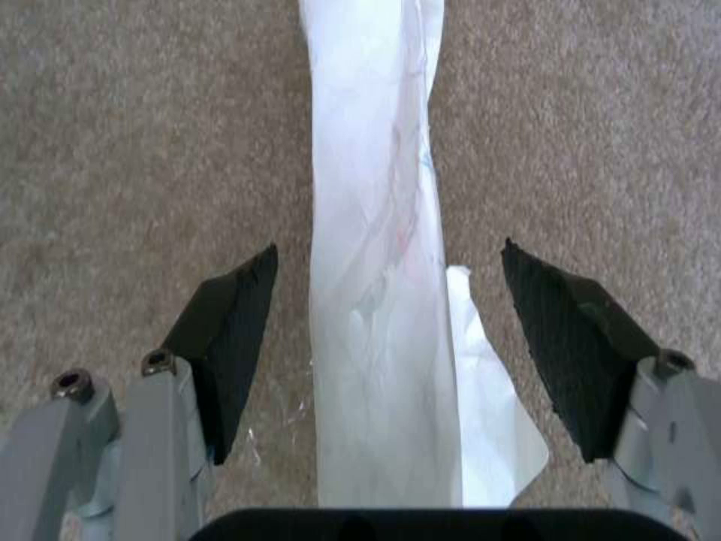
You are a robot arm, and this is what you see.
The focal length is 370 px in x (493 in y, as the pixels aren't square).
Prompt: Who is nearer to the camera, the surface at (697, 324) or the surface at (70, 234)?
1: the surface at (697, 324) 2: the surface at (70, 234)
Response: 2: the surface at (70, 234)

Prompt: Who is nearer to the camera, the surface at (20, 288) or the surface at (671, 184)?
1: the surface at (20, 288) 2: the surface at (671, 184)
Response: 1: the surface at (20, 288)

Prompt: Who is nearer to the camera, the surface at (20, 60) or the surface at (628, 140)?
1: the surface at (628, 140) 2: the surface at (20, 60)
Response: 2: the surface at (20, 60)

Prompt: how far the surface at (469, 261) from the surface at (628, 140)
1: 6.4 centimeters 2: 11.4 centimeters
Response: 2: 11.4 centimeters

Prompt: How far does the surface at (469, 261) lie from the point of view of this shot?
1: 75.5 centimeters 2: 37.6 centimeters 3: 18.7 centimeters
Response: 3: 18.7 centimeters

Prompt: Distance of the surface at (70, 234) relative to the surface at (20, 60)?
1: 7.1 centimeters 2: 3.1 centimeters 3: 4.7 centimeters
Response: 1: 7.1 centimeters

